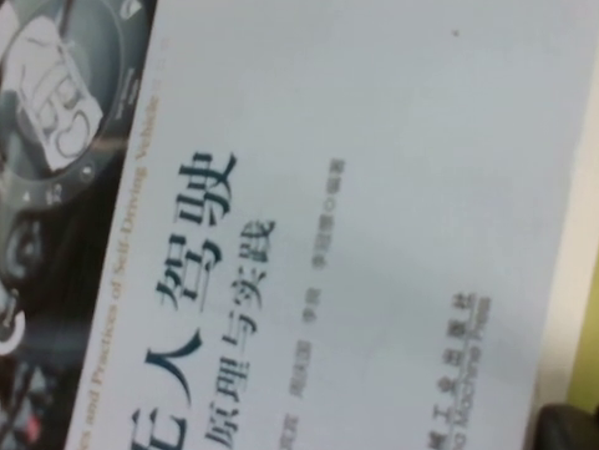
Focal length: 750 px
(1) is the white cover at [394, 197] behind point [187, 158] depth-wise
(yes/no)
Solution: No.
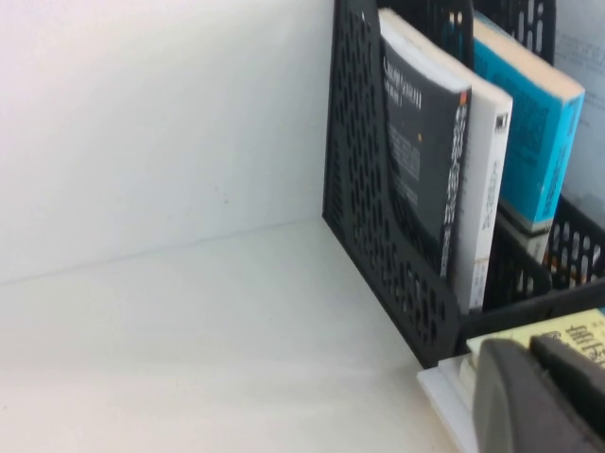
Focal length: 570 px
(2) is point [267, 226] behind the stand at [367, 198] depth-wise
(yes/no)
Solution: Yes.
